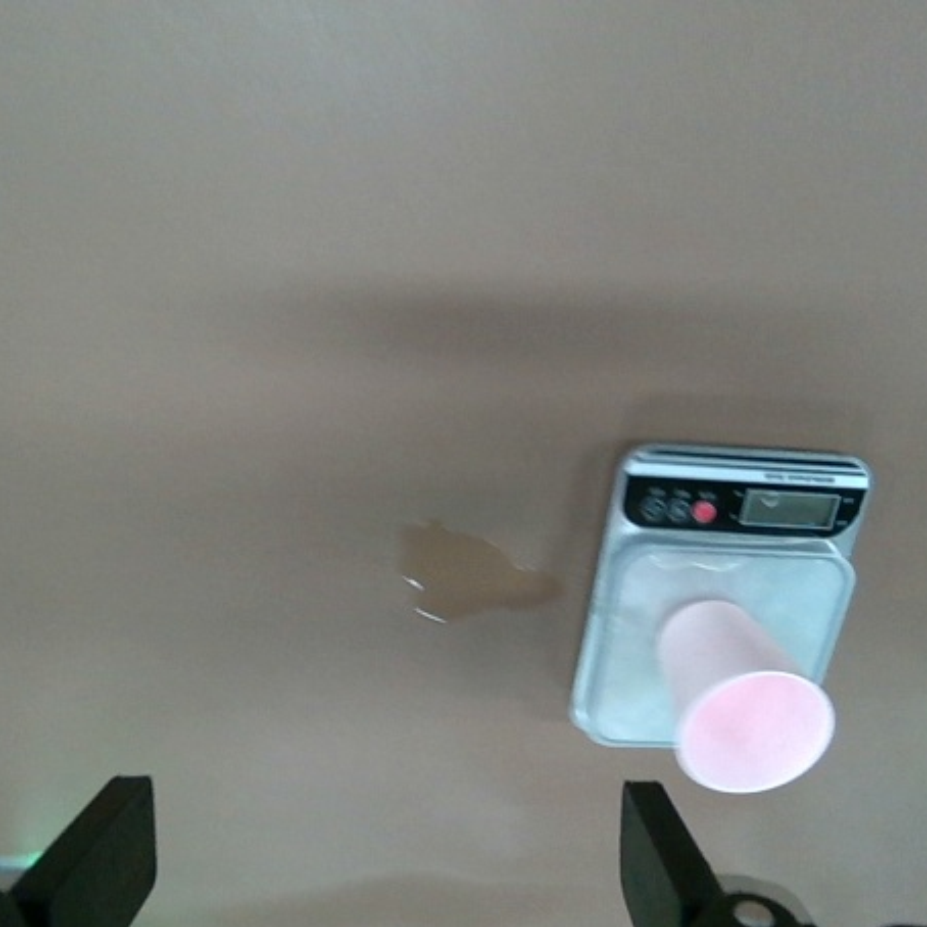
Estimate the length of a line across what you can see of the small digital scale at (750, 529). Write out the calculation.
Physical size: about 15.5 cm
Edge pixels: (597, 575), (842, 622)
Size in the image = sqrt((842 - 597)^2 + (622 - 575)^2) = 249 px
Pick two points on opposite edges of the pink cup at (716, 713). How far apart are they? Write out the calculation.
Physical size: about 7.6 cm
Edge pixels: (676, 752), (782, 651)
Size in the image = sqrt((782 - 676)^2 + (752 - 651)^2) = 146 px
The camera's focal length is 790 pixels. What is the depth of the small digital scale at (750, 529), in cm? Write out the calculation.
Distance from the camera = focal length * physical size / size in the image = 790 * 15.5 / 249 = 49.2 cm
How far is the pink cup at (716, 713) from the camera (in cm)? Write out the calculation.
Distance from the camera = focal length * physical size / size in the image = 790 * 7.6 / 146 = 41.1 cm
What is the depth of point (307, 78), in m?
0.361
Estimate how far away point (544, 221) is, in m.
0.394
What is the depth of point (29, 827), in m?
0.554
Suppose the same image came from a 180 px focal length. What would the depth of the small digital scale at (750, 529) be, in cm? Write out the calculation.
Distance from the camera = focal length * physical size / size in the image = 180 * 15.5 / 249 = 11.2 cm
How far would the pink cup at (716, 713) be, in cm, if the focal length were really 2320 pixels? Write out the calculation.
Distance from the camera = focal length * physical size / size in the image = 2320 * 7.6 / 146 = 120.8 cm
